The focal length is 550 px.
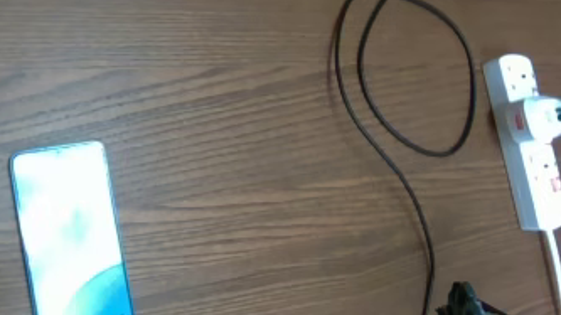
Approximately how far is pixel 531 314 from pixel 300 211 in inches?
12.88

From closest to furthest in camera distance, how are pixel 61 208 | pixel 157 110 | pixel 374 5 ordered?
pixel 61 208
pixel 157 110
pixel 374 5

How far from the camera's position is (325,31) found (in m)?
0.587

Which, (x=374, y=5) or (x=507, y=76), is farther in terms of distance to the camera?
(x=507, y=76)

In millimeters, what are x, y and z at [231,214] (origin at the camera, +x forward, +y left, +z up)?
(498, 45, -51)

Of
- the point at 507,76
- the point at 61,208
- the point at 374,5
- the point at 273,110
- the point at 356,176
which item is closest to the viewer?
the point at 61,208

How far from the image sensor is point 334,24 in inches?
23.39

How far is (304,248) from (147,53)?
23.4 cm

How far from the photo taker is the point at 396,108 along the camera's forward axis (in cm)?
62.4

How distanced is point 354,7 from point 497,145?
245mm

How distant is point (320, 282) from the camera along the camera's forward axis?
0.540 m

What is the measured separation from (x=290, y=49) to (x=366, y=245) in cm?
21.0

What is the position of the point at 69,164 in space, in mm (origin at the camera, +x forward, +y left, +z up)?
(416, 167, -6)

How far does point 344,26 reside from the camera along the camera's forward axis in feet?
1.971

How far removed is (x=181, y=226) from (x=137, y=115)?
10.3 cm

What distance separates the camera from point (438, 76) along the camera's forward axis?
66.7 cm

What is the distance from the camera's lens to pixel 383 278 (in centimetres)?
58.1

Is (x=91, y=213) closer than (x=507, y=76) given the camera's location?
Yes

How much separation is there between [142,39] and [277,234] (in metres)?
0.218

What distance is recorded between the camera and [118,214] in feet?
1.449

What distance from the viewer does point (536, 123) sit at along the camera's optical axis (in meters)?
0.658

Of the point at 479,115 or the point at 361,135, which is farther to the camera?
the point at 479,115

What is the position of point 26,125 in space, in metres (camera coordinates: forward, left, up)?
(0.409, 0.202, 0.025)
